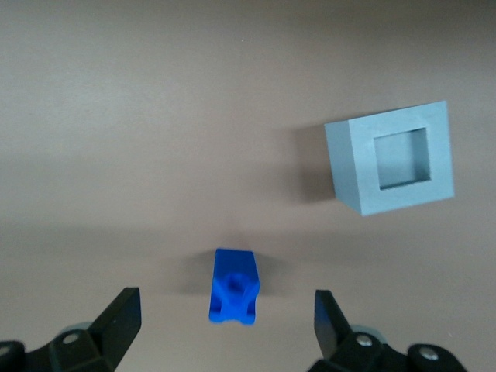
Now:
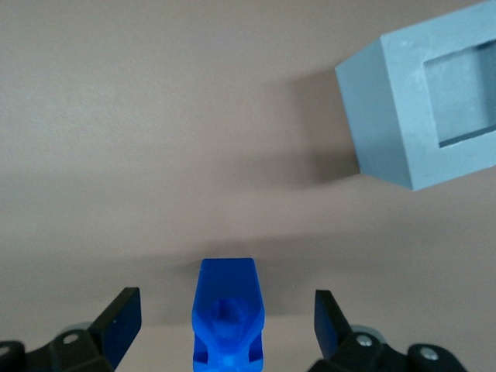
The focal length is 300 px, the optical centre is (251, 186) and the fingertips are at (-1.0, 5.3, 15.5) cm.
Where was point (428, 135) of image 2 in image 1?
[373, 182]
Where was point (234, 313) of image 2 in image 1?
[239, 285]
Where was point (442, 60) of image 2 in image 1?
[387, 136]
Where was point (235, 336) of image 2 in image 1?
[240, 298]
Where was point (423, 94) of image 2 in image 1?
[372, 157]
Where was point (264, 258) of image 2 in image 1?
[261, 253]
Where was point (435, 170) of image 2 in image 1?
[376, 204]
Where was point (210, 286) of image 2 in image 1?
[223, 265]
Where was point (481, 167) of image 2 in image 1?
[405, 205]
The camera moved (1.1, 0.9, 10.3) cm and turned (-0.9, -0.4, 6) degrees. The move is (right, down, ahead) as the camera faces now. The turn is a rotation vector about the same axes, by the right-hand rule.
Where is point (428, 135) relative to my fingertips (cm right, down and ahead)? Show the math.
Same point in image 1: (373, 182)
Lens distortion: small
Corrected for the turn = (373, 182) rotated by (0.9, 0.4, -6) degrees = (374, 164)
Shift in x = 374 - 428 = -54 px
Pixels from centre = 374 - 251 = 123 px
Depth = (focal length * move right - pixels from centre * move ahead) / shift = (300 * 1.1 - 123 * 10.3) / (-54) = (330 - 1266.9) / (-54) = -936.9 / (-54) = 17.3 cm
Right of the camera = (x - centre x) * depth / focal length = (428 - 251) * 17.3 / 300 = 10.2 cm
Down from the camera = (y - centre y) * depth / focal length = (135 - 186) * 17.3 / 300 = -2.9 cm
Offset = (right, down, depth) - fingertips = (10.2, -2.9, 17.3) - (-1.0, 5.3, 15.5) = (11.2, -8.2, 1.8) cm
If I closed now, would that point be between the fingertips? no
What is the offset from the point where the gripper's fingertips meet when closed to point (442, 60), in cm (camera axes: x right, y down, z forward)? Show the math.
Same point in image 1: (387, 136)
Lens distortion: small
Corrected for the turn = (387, 136) rotated by (0.9, 0.4, -6) degrees = (384, 117)
Shift in x = 384 - 442 = -58 px
Pixels from centre = 384 - 251 = 133 px
Depth = (focal length * move right - pixels from centre * move ahead) / shift = (300 * 1.1 - 133 * 10.3) / (-58) = (330 - 1369.9) / (-58) = -1039.9 / (-58) = 17.9 cm
Right of the camera = (x - centre x) * depth / focal length = (442 - 251) * 17.9 / 300 = 11.4 cm
Down from the camera = (y - centre y) * depth / focal length = (60 - 186) * 17.9 / 300 = -7.5 cm
Offset = (right, down, depth) - fingertips = (11.4, -7.5, 17.9) - (-1.0, 5.3, 15.5) = (12.4, -12.8, 2.4) cm
If I closed now, would that point be between the fingertips? no
